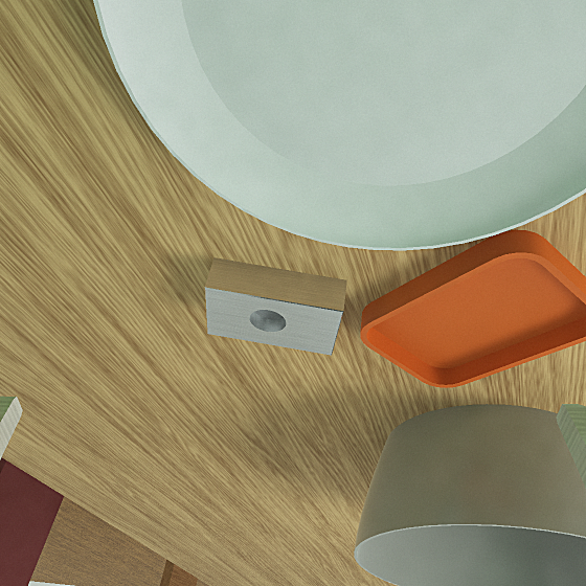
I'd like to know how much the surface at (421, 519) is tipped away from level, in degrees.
85
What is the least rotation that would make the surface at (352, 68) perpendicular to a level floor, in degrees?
90
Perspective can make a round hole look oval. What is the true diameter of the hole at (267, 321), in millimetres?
23
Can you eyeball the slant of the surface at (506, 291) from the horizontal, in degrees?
0
